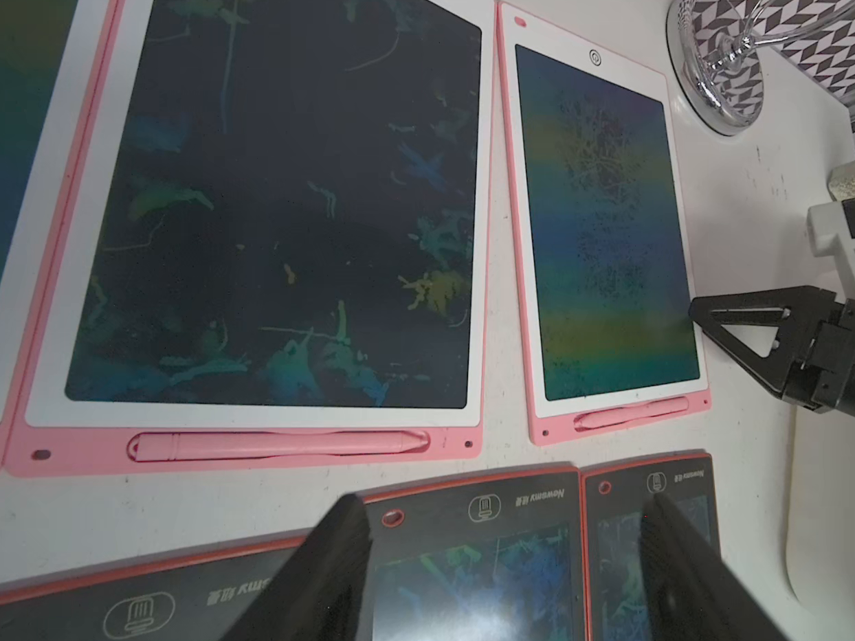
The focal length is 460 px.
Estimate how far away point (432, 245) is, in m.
0.269
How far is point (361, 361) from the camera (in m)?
0.234
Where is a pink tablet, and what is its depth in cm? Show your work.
Pixel: (612, 339)
Edges: (590, 42), (621, 429)
Span in the image = √((621 − 590)² + (429 − 42)²) = 388 px
Real span ≈ 28.9 cm
Depth = focal length × real span ÷ span in the image = 460 × 28.9 ÷ 388 = 34.3 cm
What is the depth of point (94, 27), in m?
0.198
